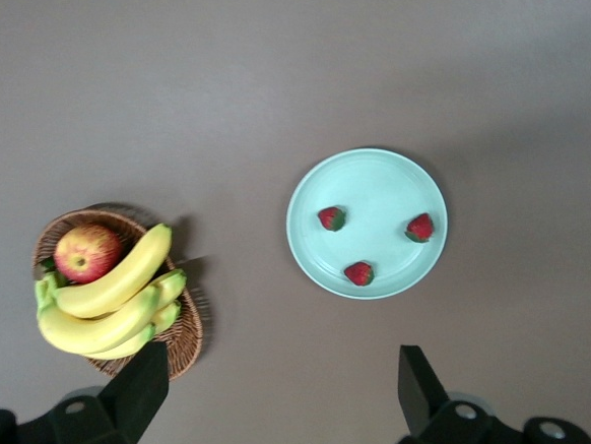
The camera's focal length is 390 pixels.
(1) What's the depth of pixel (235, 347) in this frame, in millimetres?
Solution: Maybe 596 millimetres.
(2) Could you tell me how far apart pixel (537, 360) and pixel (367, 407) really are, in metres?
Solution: Close to 0.26 metres.
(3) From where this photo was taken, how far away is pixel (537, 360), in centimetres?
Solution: Around 55 centimetres.
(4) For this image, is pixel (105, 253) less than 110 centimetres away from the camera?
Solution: yes
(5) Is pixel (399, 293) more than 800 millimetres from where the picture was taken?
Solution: no
